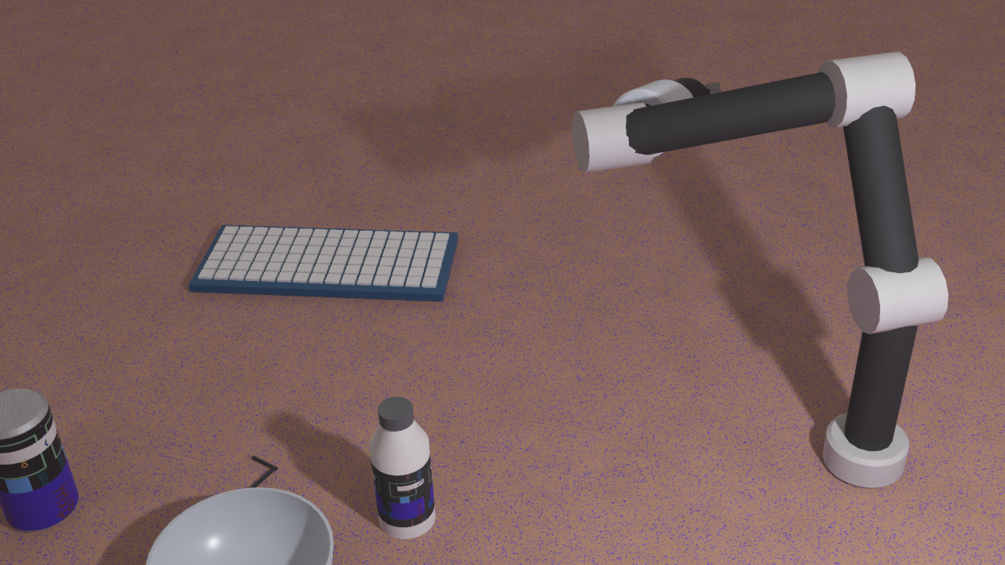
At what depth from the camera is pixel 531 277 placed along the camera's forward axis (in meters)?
1.38

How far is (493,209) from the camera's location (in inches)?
59.39

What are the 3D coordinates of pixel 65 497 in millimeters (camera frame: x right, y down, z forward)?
(-400, 197, 1072)

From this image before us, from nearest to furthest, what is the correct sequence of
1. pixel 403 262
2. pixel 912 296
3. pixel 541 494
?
pixel 912 296 → pixel 541 494 → pixel 403 262

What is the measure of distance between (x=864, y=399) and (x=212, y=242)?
2.632ft

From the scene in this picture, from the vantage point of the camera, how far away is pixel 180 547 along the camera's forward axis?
101.0cm

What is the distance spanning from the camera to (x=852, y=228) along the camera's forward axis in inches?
56.99

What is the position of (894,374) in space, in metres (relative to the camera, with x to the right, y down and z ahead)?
(0.343, 0.081, 1.024)

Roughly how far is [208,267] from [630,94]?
1.839 ft

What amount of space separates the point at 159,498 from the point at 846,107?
71.4 cm

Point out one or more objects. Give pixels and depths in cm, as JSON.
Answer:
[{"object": "can", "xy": [33, 464], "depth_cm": 102.8}, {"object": "keyboard", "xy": [327, 263], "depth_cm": 138.9}]

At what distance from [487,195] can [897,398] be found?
0.66m

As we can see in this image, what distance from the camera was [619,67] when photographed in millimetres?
1849

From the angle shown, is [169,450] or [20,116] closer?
[169,450]

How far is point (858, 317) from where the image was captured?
1.01 m

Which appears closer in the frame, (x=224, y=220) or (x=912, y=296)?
(x=912, y=296)

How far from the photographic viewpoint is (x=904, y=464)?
1084mm

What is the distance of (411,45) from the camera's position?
193.9cm
